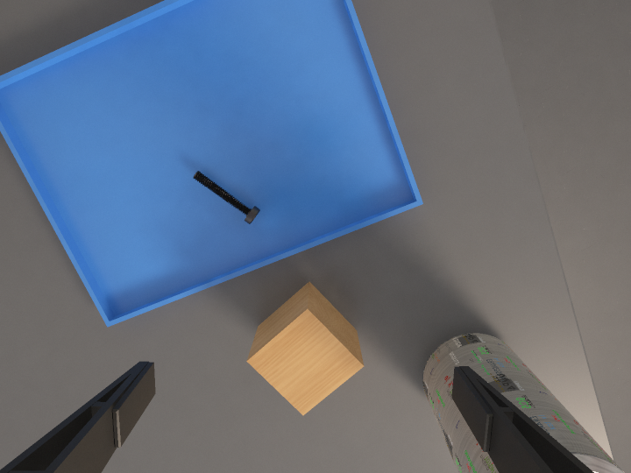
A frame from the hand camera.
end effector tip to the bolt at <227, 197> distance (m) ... 0.146
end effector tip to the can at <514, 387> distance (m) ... 0.135
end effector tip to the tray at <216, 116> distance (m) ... 0.175
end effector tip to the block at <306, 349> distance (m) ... 0.099
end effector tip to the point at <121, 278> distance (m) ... 0.185
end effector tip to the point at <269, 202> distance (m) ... 0.145
